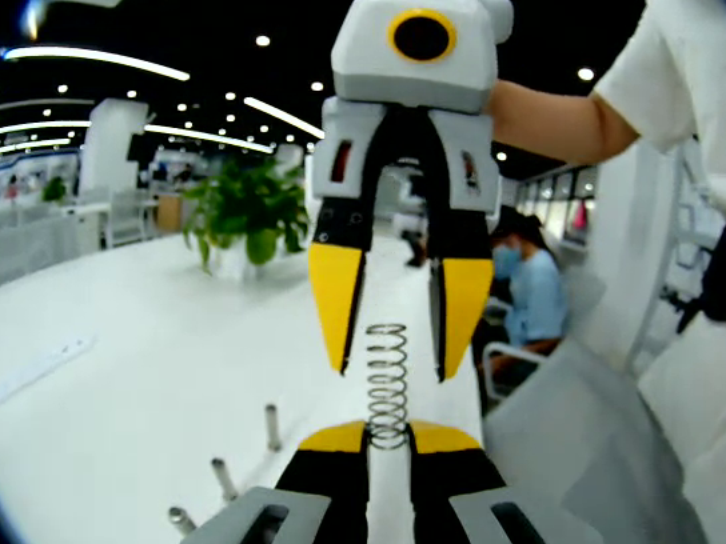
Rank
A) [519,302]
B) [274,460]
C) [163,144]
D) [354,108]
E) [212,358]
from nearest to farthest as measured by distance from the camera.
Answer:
1. [354,108]
2. [274,460]
3. [212,358]
4. [519,302]
5. [163,144]

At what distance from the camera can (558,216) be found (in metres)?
3.796

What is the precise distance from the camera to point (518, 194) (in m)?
5.470

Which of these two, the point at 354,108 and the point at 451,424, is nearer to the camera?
the point at 354,108

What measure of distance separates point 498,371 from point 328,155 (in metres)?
1.087

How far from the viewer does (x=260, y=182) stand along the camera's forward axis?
1.933 ft

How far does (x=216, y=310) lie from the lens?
1.637ft

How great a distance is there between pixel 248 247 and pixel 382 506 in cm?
55.1

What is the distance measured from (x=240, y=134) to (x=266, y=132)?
0.567 metres

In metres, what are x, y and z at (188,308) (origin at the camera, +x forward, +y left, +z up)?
(0.477, 0.343, -0.066)

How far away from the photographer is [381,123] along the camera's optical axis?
0.124 metres

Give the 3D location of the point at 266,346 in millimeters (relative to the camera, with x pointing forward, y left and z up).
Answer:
(419, 154, -115)

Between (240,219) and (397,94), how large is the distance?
0.538 metres

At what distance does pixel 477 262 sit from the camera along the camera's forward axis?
10.4 centimetres

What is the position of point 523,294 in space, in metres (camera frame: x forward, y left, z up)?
(0.958, -0.614, -0.078)

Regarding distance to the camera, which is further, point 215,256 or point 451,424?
point 215,256

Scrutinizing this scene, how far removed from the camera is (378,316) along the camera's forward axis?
599mm

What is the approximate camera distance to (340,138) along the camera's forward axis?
122 mm

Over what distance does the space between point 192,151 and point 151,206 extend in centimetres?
320.1

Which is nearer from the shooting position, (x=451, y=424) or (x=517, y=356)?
(x=451, y=424)

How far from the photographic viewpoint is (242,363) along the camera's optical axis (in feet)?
1.193

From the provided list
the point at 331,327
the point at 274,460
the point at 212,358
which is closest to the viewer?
the point at 331,327

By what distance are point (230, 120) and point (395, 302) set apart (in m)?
6.189
